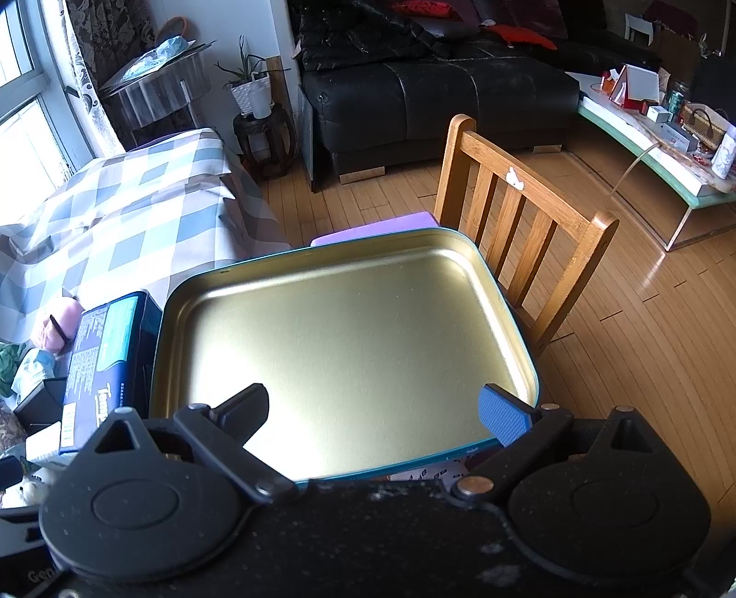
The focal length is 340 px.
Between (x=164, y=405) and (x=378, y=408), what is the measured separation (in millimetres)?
177

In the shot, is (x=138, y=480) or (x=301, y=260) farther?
(x=301, y=260)

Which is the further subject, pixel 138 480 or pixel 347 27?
pixel 347 27

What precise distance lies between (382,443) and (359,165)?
95.1 centimetres

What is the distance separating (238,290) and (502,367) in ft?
0.811

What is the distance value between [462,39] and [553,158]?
62.2cm

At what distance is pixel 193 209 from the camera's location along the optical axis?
1.398ft

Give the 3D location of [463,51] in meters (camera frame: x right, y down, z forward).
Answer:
(0.330, -0.962, 1.024)

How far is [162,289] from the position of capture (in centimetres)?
33.7

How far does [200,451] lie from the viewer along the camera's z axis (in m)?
0.066

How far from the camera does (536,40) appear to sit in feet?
4.199

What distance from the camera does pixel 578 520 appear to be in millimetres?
42

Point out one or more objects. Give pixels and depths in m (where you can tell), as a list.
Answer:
- wooden chair (515, 215): 0.335 m
- purple cushion (376, 227)
- plant stand (261, 134): 1.008 m
- black sofa (437, 92): 0.852 m

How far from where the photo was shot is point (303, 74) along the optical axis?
0.974 meters

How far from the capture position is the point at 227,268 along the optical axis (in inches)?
11.78

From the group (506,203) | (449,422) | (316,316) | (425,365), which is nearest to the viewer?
(449,422)

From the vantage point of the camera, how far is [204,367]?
27.0 centimetres

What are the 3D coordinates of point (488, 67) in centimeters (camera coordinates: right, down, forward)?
(36.4, -77.2, 88.9)
